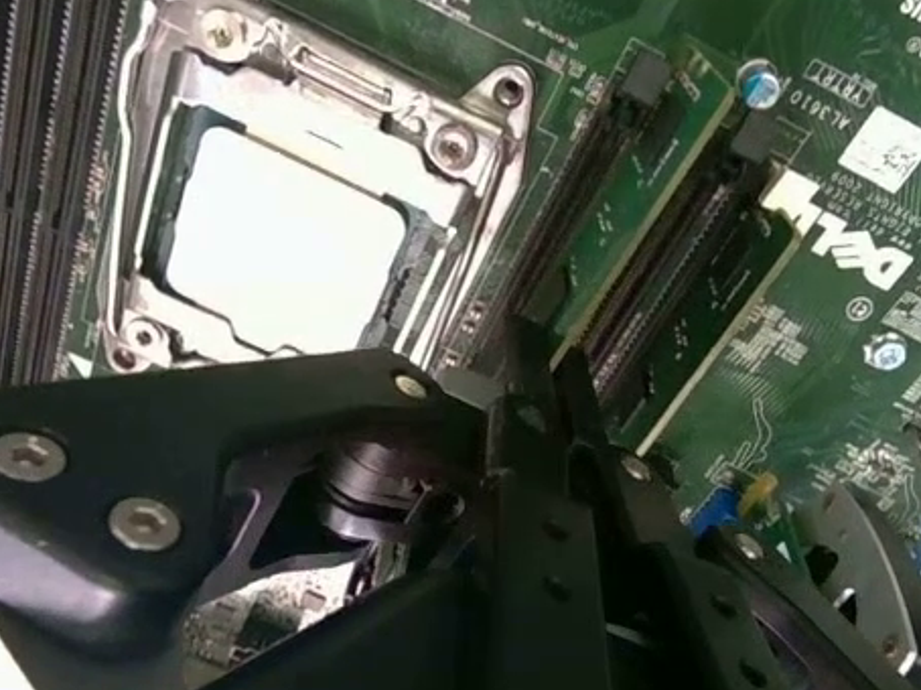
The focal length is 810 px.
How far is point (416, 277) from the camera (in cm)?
16.6
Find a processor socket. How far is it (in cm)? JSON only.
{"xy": [315, 203], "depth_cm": 15.8}
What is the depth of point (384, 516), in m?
0.114
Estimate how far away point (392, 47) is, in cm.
14.7
